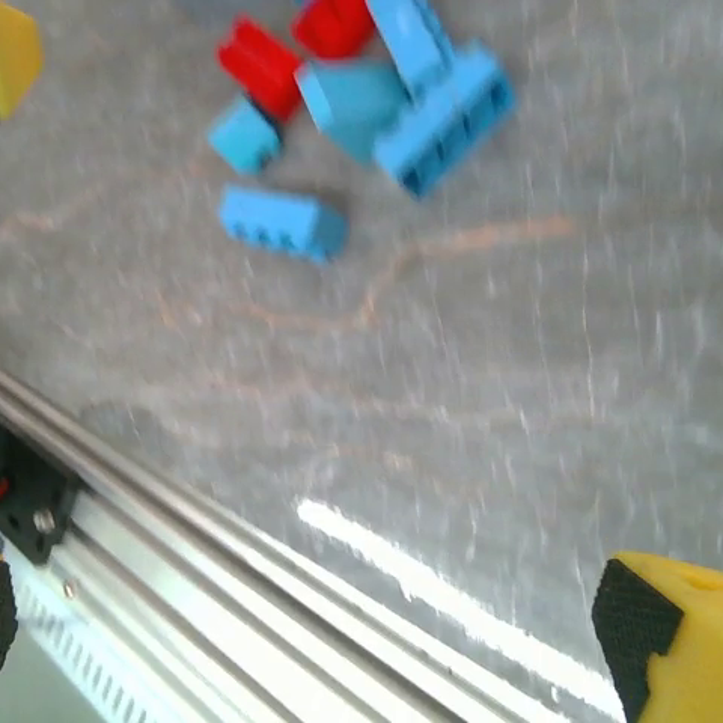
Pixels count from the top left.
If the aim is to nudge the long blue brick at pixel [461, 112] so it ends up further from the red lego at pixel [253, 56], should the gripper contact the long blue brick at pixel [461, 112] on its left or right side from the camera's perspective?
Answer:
Left.
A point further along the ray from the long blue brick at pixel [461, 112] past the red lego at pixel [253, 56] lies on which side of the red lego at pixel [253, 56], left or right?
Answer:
Left.
